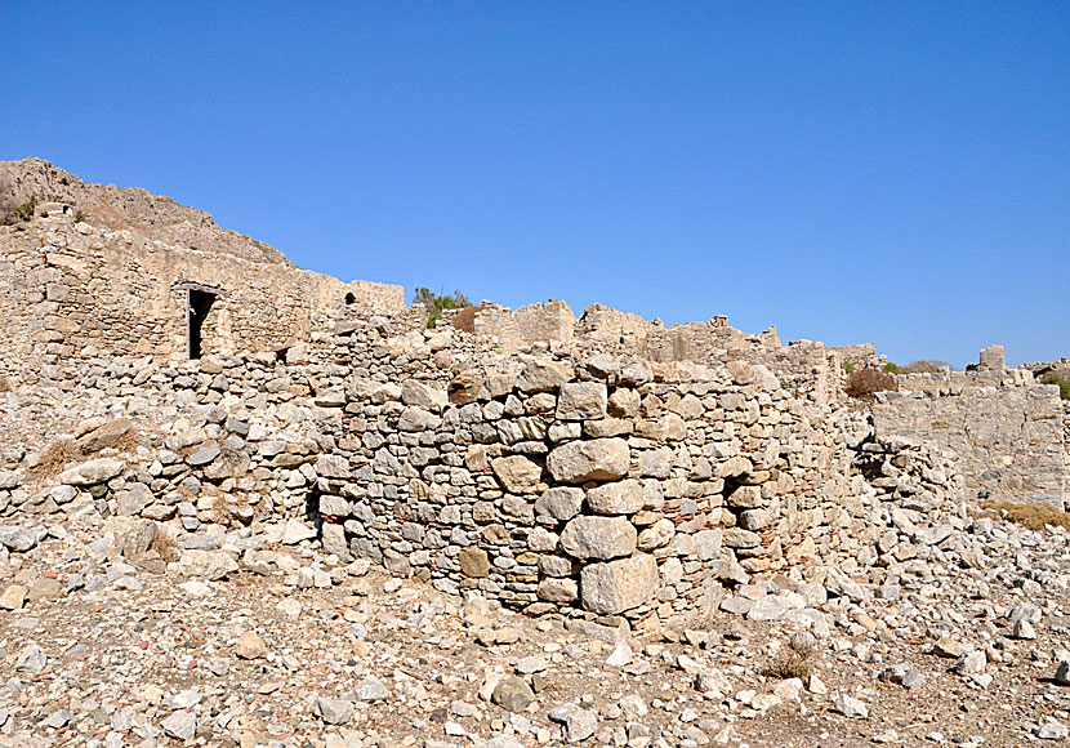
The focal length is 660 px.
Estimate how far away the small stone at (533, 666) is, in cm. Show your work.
Edge pixels: (515, 667), (547, 662)
Real size ≈ 24.8 cm
Size in the image = √((547 − 515)² + (667 − 662)²) = 32 px
Distance = focal length × real size / size in the image = 660 × 24.8 / 32 = 511.5 cm
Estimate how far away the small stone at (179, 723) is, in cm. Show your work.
Edge pixels: (160, 723), (197, 723)
Real size ≈ 22.4 cm
Size in the image = 197 − 160 = 37 px
Distance = focal length × real size / size in the image = 660 × 22.4 / 37 = 399.6 cm
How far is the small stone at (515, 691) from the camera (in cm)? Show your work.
Edge pixels: (490, 697), (535, 696)
Real size ≈ 31.5 cm
Size in the image = √((535 − 490)² + (697 − 696)²) = 45 px
Distance = focal length × real size / size in the image = 660 × 31.5 / 45 = 462.0 cm
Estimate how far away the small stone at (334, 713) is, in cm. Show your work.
Edge pixels: (314, 711), (354, 711)
Real size ≈ 26.5 cm
Size in the image = 354 − 314 = 40 px
Distance = focal length × real size / size in the image = 660 × 26.5 / 40 = 437.2 cm
